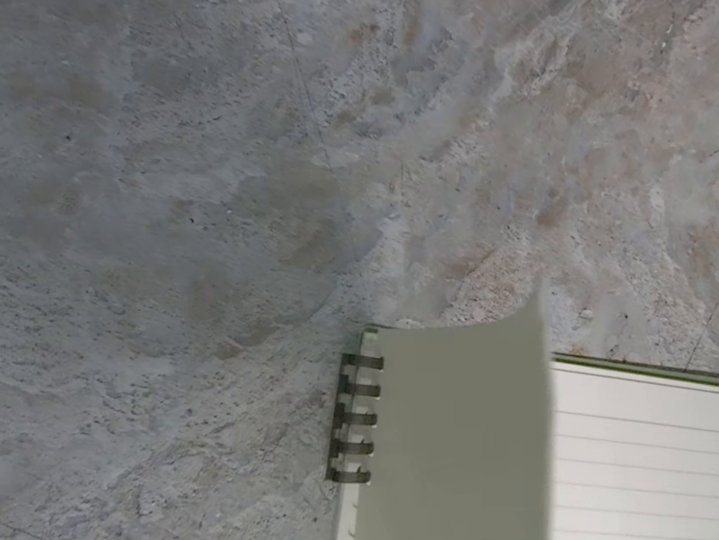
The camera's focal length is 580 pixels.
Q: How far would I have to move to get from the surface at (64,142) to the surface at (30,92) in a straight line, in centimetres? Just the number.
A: 1.9
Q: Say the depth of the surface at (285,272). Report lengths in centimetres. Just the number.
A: 23.3
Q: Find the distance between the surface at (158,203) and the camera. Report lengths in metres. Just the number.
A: 0.237
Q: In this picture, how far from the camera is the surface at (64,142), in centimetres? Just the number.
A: 24.0
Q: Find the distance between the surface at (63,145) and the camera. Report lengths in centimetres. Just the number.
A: 24.0
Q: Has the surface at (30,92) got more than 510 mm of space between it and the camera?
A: Nope
